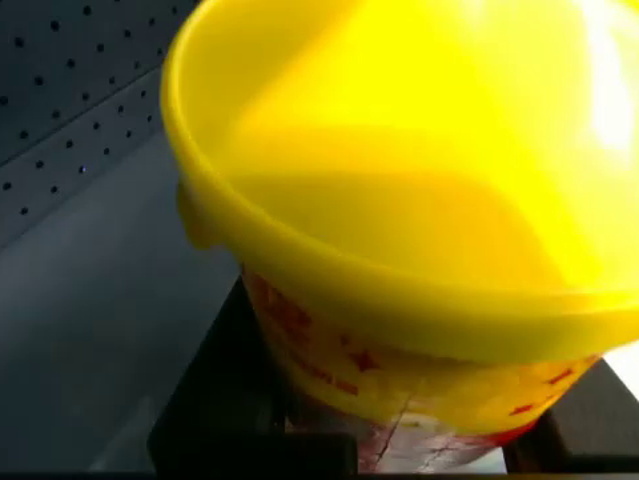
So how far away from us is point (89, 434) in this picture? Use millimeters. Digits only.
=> 237
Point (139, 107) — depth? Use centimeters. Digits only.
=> 36.8
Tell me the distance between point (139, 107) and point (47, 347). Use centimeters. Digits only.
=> 20.0
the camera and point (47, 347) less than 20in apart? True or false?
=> True.
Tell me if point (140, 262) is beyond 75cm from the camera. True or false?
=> False.
